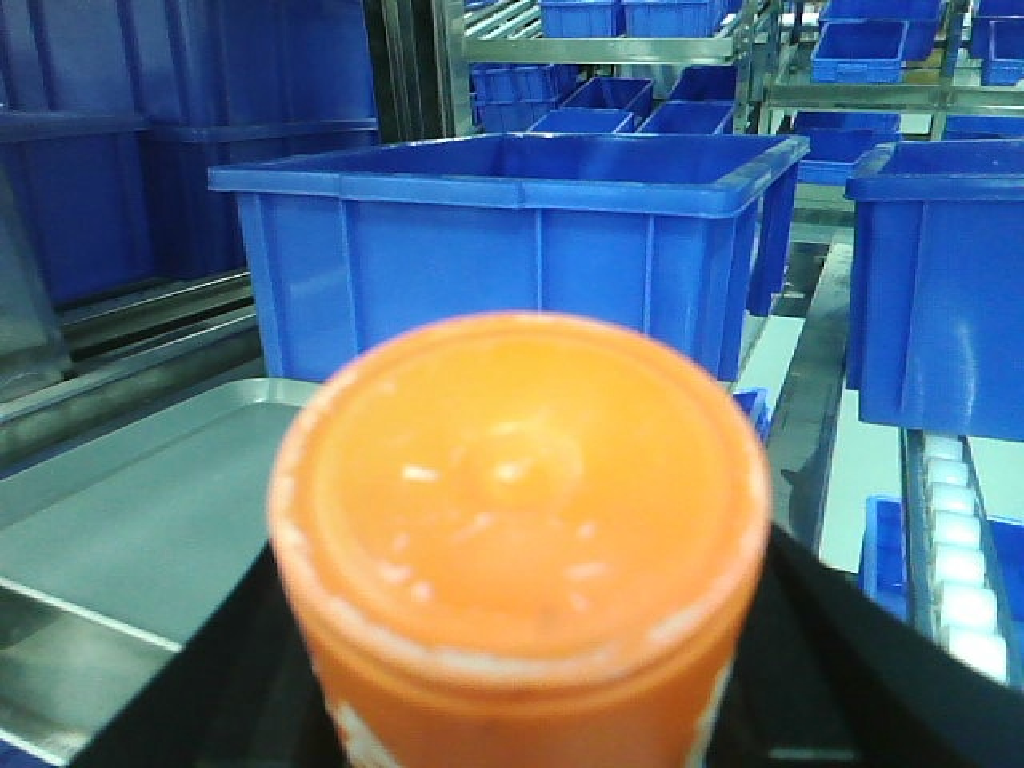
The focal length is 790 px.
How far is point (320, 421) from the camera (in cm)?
8.4
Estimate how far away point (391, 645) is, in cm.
6.6
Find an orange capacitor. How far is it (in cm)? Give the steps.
Pixel: (520, 496)
Edge pixels: (271, 539), (767, 539)
Apparent size = 767 - 271 = 496 px
Actual size ~ 4.7 cm
Depth = focal length * actual size / apparent size = 790 * 4.7 / 496 = 7.5 cm
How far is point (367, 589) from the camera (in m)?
0.069
